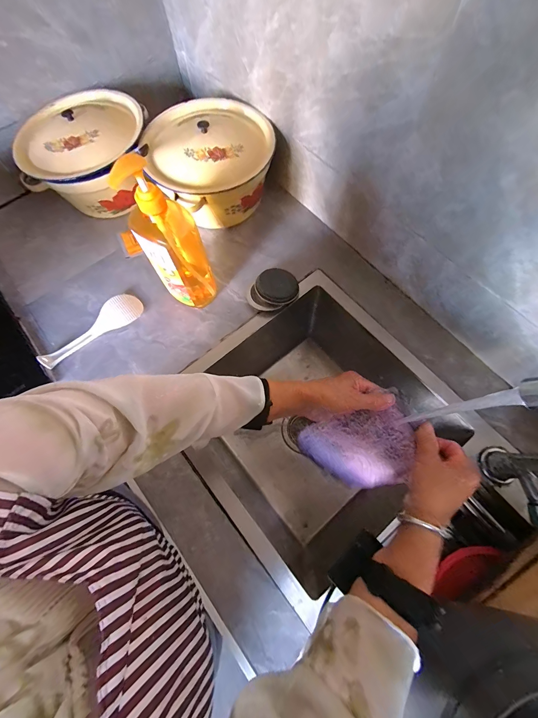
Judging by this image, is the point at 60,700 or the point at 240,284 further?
the point at 240,284

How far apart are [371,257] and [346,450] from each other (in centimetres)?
38.1

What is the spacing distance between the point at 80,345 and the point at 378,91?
610 millimetres

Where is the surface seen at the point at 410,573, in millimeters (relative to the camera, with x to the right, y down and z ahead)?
(134, 202, 274)

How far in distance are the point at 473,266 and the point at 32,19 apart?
2.699ft

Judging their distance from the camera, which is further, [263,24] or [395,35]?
[263,24]

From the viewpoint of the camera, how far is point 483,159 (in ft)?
1.105

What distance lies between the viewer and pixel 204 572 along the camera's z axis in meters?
0.414

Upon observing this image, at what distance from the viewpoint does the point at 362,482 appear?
49.2cm

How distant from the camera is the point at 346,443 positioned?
429 mm

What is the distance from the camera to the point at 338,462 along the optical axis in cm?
49.2

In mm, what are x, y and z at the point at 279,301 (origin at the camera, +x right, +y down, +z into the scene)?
(20, -109, 551)

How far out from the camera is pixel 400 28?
1.045 feet

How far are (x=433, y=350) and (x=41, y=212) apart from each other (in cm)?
87.4

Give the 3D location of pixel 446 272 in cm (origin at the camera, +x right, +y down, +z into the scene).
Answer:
(28.7, -13.9, 46.9)

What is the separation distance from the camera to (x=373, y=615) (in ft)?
0.841

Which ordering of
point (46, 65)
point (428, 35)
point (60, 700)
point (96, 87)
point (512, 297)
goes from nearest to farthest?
1. point (60, 700)
2. point (428, 35)
3. point (512, 297)
4. point (46, 65)
5. point (96, 87)

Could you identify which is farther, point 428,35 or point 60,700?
point 428,35

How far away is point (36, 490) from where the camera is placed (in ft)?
0.662

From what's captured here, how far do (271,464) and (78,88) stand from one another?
885mm

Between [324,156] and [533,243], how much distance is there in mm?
360

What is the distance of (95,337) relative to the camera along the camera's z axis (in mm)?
542

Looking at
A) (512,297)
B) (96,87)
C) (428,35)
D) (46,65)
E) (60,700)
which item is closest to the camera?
(60,700)
